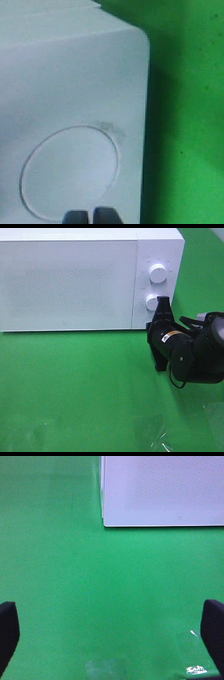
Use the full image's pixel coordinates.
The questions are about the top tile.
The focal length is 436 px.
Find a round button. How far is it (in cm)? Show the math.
Location: (68, 172)
Edges: (30, 211), (107, 134)
Size in the image = √((107 − 30)² + (211 − 134)²) = 109 px
True size ≈ 3.4 cm
Depth = focal length × true size ÷ size in the image = 436 × 3.4 ÷ 109 = 13.6 cm
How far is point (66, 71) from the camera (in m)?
0.123
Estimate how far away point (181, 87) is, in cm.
14.6
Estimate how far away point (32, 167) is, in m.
0.131
